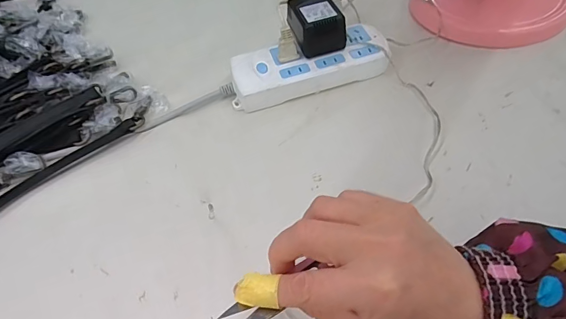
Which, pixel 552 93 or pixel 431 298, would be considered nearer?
pixel 431 298

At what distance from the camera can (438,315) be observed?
7.71 inches

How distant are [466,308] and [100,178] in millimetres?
352

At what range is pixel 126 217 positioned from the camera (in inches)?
14.84

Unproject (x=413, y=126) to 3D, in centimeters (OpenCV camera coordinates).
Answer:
(13.6, -3.4, 41.0)

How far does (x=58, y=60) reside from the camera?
18.86 inches

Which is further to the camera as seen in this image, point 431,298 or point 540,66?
point 540,66

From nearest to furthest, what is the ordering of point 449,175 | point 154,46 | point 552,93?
1. point 449,175
2. point 552,93
3. point 154,46

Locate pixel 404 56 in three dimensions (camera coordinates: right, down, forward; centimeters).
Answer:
(14.3, -12.1, 46.3)

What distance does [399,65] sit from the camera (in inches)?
17.95

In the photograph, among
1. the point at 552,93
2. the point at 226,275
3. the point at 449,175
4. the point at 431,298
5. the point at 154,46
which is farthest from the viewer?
the point at 154,46

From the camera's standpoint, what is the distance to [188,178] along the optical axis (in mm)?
398

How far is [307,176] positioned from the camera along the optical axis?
15.36 inches

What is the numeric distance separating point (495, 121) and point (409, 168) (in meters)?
0.109

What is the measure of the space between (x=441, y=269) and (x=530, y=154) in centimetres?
23.9

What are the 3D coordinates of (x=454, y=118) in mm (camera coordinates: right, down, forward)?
(177, -42, 406)

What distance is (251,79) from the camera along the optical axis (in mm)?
437

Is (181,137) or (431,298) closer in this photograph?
(431,298)

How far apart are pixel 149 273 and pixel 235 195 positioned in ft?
0.338

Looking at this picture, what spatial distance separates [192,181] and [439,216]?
0.235m

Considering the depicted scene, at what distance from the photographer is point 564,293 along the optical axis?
8.29 inches

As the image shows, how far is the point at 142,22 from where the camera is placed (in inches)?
22.96

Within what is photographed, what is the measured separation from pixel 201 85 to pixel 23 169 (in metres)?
0.210
